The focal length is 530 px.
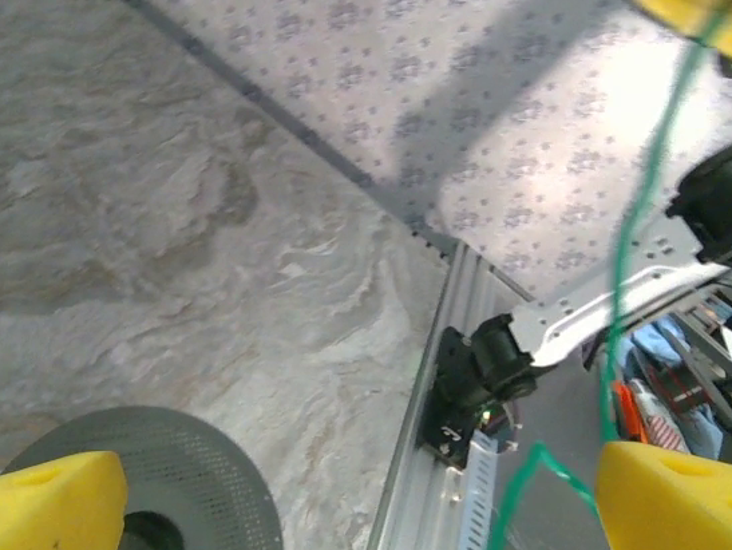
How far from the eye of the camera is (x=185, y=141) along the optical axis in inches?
25.89

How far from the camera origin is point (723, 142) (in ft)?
2.352

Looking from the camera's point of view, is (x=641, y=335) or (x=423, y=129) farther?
(x=641, y=335)

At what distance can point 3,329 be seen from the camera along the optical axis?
0.412m

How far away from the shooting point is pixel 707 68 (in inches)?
26.46

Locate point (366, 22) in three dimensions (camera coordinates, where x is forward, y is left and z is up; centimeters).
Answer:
(74.8, 0.0, 36.0)

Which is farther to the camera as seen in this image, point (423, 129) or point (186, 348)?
point (423, 129)

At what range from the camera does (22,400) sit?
0.392 metres

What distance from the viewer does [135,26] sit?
0.729m

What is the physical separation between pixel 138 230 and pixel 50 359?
0.168m

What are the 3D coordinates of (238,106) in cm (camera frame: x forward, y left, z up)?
(76.3, 18.6, 24.6)

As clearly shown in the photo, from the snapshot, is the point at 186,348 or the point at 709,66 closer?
the point at 186,348

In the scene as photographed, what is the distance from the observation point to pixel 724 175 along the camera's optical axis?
1.393ft

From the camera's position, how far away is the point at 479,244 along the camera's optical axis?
2.982 feet

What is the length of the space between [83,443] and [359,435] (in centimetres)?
29.0

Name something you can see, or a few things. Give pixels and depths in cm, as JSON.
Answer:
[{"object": "spool", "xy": [204, 486], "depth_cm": 37.1}]

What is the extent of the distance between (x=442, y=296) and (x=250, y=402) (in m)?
0.373

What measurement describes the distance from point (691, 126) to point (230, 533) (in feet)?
2.444
